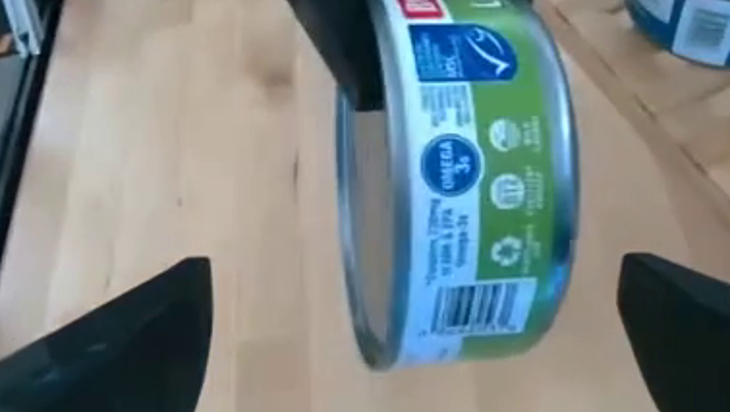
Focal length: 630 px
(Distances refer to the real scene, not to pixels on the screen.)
distance from the spot at column 412, row 109 to the spot at column 533, row 407 is roughly 0.292 m
In this image, the depth of the spot at column 16, row 327 is roughly 0.440 m.
The nearer to the camera, of the spot at column 533, row 407 and the spot at column 533, row 51, is the spot at column 533, row 51.
Seen from the camera, the spot at column 141, row 16 lies at a depth of 0.580 m.
Relative to the camera, the spot at column 124, row 233 sits at a depth of 0.464 m.
The depth at the spot at column 412, row 109 is 0.110 m.
The depth of the spot at column 45, row 393 is 0.062 m.
